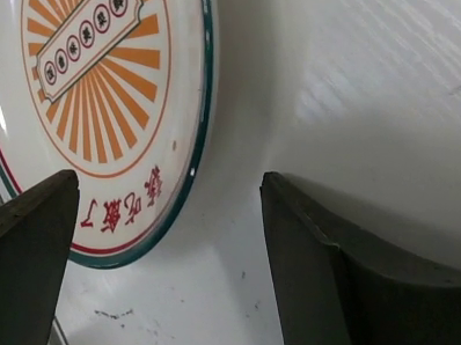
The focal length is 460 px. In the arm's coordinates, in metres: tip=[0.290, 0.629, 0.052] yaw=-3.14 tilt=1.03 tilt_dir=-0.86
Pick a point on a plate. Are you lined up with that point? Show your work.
Plate: pixel (87, 1)
Going straight down, the gripper lands at: (183, 177)
Gap right in the image ≈ -0.074 m
Gap up in the image ≈ 0.064 m
Image right, in the arm's axes = (cos(yaw), sin(yaw)) = (cos(-3.14), sin(-3.14)) = (-1.000, -0.002)
Image up, in the arm's axes = (-sin(yaw), cos(yaw)) = (0.002, -1.000)
Move = gap right · image right + gap up · image up = -0.074 · (-1.000, -0.002) + 0.064 · (0.002, -1.000) = (0.074, -0.064) m
Goal = tip + move = (0.290, 0.629) + (0.074, -0.064) = (0.364, 0.565) m
Distance to move = √(0.074² + (-0.064)²) = 0.098 m
Lined up (within 0.02 m)? 0.098 ≥ 0.02, so no
